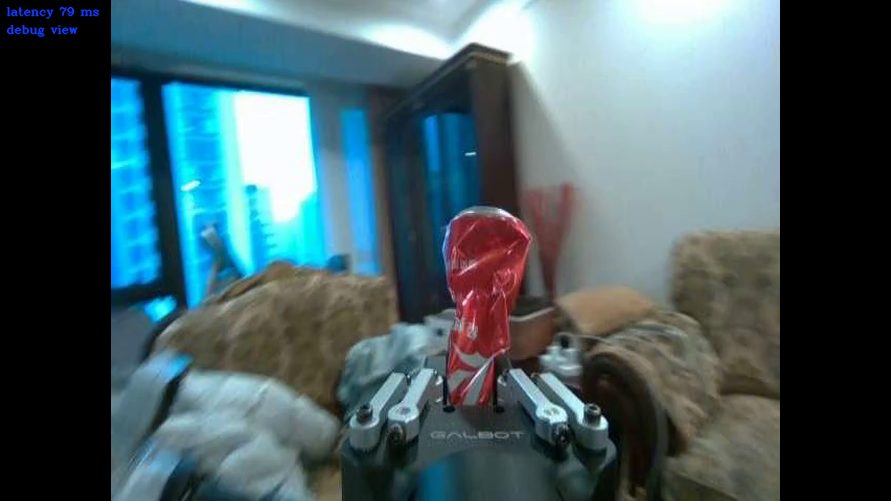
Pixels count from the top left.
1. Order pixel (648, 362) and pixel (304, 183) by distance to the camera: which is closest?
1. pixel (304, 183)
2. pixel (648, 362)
2
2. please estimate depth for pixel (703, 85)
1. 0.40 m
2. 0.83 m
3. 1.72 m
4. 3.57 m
3
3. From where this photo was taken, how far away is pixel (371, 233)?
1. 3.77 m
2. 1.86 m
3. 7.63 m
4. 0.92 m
1
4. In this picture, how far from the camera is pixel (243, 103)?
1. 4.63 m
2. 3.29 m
2
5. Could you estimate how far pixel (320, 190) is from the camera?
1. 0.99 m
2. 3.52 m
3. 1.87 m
2
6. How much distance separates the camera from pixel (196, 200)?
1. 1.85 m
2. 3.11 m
2
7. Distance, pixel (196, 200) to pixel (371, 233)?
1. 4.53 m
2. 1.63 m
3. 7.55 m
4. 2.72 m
2
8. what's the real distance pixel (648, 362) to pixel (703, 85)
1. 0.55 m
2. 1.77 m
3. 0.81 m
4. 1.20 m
4
